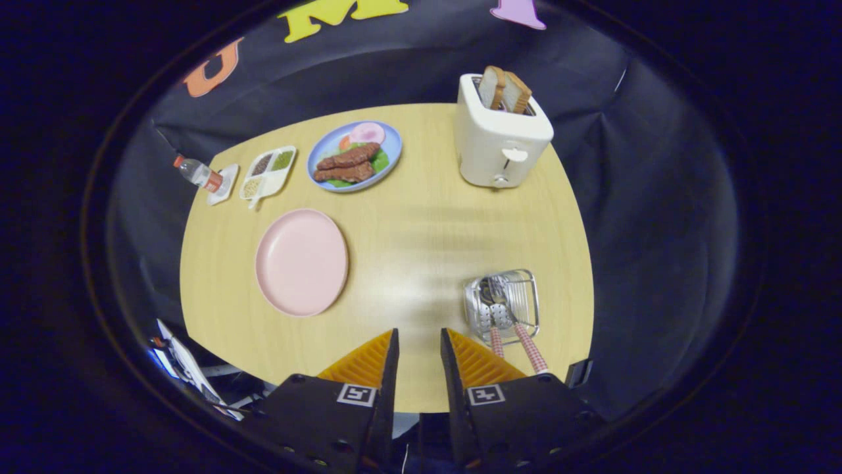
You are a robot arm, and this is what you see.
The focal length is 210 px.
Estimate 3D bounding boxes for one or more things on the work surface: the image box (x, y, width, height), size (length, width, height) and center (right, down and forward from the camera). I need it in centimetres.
1. pink plate: [255, 209, 93, 108]; [22.3, 20.5, 2.6]; [-22.7, 4.9, 34.2] cm

